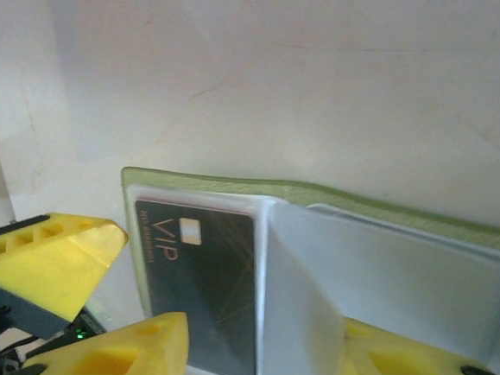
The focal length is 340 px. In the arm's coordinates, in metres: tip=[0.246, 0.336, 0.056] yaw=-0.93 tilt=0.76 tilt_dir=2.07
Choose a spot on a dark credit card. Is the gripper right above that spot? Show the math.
Dark credit card: at (197, 250)
Spot straight below the gripper: (332, 270)
Offset right in the picture ≈ -0.050 m
Offset up in the picture ≈ -0.002 m
Picture right, in the arm's axes = (cos(yaw), sin(yaw)) = (cos(-0.93), sin(-0.93)) = (0.598, -0.802)
Picture up, in the arm's axes = (-sin(yaw), cos(yaw)) = (0.802, 0.598)
Move = offset right * picture right + offset up * picture up = -0.050 * (0.598, -0.802) + (-0.002) * (0.802, 0.598) = (-0.032, 0.039) m
Target = tip + move = (0.246, 0.336) + (-0.032, 0.039) = (0.214, 0.375) m
Distance to move = sqrt((-0.032)^2 + 0.039^2) = 0.050 m
Lined up (within 0.02 m)? 0.050 >= 0.02, so no
